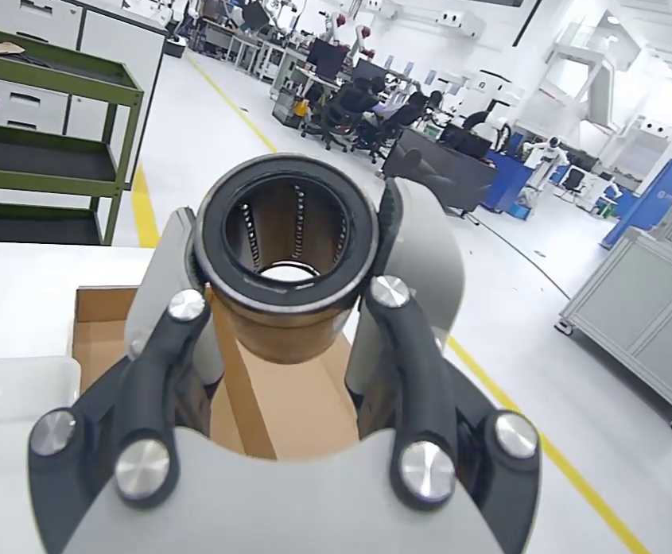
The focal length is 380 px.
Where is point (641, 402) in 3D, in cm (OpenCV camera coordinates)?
(163.5, 67.3, 219.5)

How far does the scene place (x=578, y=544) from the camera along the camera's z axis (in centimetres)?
133.7

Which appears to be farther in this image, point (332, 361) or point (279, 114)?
point (279, 114)

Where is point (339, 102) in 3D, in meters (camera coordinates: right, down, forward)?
(0.040, -1.721, 3.580)

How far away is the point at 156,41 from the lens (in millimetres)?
1438

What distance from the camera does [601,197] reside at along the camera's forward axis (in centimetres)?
543.5

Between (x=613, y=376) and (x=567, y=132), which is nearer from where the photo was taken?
(x=613, y=376)

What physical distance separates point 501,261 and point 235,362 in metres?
2.885

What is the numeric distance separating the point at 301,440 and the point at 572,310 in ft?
7.789

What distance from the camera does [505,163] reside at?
147.12 inches

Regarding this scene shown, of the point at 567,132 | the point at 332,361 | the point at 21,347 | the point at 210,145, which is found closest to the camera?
the point at 21,347

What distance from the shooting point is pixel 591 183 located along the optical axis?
5.422 m

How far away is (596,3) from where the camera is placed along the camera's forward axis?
4.379 meters

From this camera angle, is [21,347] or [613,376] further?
[613,376]

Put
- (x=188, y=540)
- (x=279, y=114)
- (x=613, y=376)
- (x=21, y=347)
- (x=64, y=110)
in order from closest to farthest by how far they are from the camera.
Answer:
1. (x=188, y=540)
2. (x=21, y=347)
3. (x=64, y=110)
4. (x=613, y=376)
5. (x=279, y=114)

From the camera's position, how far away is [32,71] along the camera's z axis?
2.579ft

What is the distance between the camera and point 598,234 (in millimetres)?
5028

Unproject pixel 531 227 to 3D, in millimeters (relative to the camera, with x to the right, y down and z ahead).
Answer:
(2092, -527, 4165)

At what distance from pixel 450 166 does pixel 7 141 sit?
2940mm

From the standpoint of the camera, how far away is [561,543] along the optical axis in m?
1.319

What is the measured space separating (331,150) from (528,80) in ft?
10.038

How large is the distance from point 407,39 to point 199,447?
22.351ft

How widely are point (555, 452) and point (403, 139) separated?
2632mm
